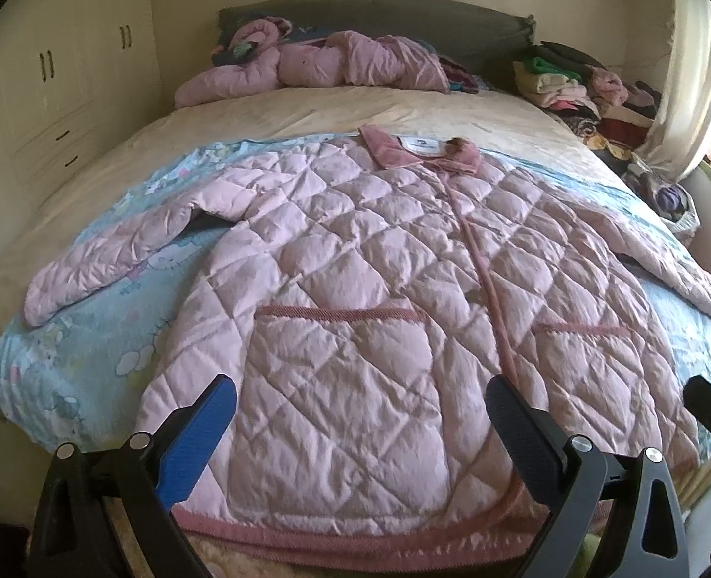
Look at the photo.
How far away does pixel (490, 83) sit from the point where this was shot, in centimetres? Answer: 147.4 centimetres.
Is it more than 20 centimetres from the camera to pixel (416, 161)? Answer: Yes.
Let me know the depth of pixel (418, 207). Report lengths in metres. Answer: 0.383 metres.
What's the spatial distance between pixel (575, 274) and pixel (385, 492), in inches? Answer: 12.0 inches.
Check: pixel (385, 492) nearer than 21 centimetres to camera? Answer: Yes.
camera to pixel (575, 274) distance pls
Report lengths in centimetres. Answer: 28.7 centimetres.
